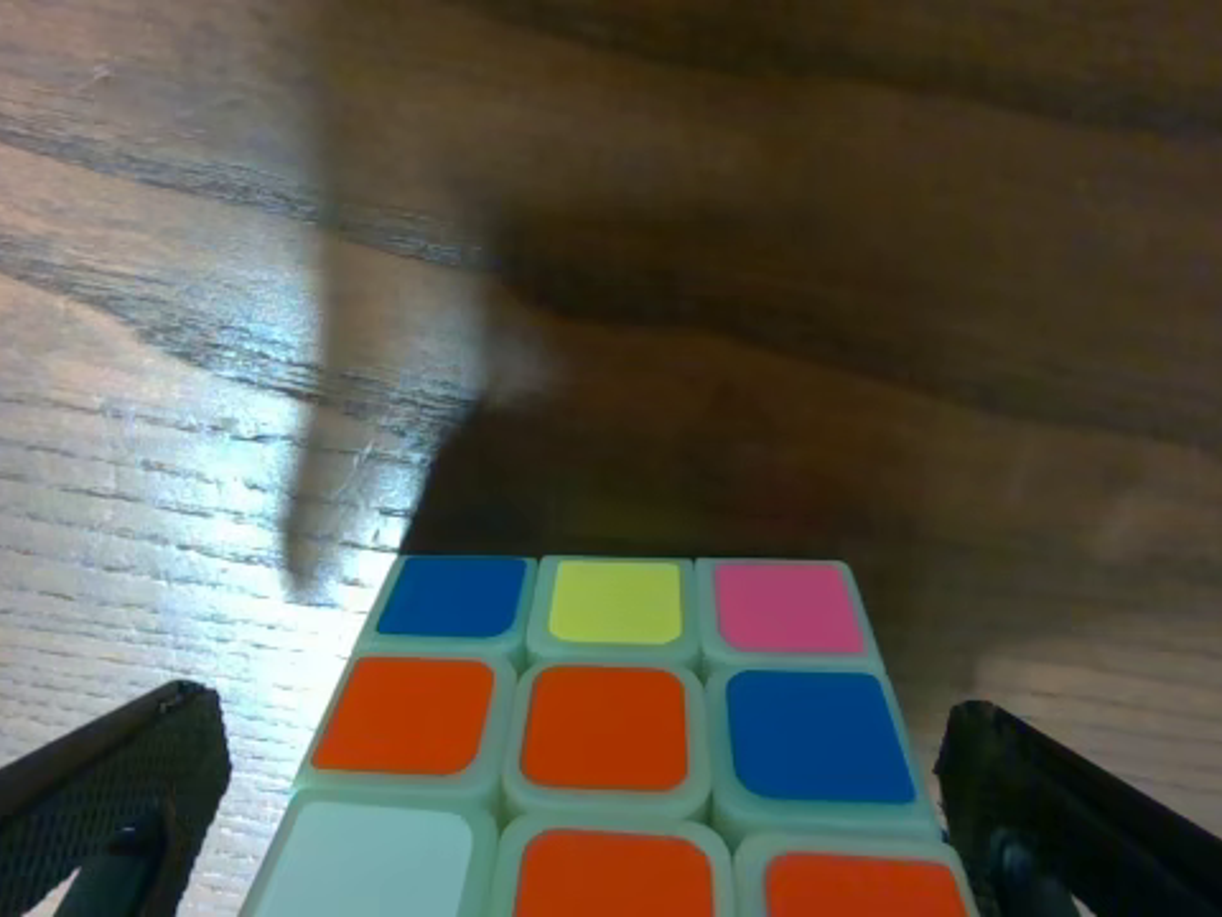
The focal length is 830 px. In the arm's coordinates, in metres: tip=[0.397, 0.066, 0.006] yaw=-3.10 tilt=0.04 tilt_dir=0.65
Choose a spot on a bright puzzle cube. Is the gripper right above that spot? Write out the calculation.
Bright puzzle cube: pixel (630, 701)
Where the gripper would land: (578, 655)
Offset right in the image ≈ 0.006 m
Offset up in the image ≈ 0.018 m, ignoring height (the point only appears below the landing spot because of the viewpoint)
Image right, in the arm's axes = (cos(yaw), sin(yaw)) = (cos(-3.10), sin(-3.10)) = (-0.999, -0.042)
Image up, in the arm's axes = (-sin(yaw), cos(yaw)) = (0.042, -0.999)
Move = offset right × image right + offset up × image up = 0.006 × (-0.999, -0.042) + 0.018 × (0.042, -0.999) = (-0.005, -0.018) m
Target = tip + move = (0.397, 0.066) + (-0.005, -0.018) = (0.392, 0.048) m
Distance to move = √((-0.005)² + (-0.018)²) = 0.019 m
Lined up (within 0.02 m)? 0.019 < 0.02, so yes
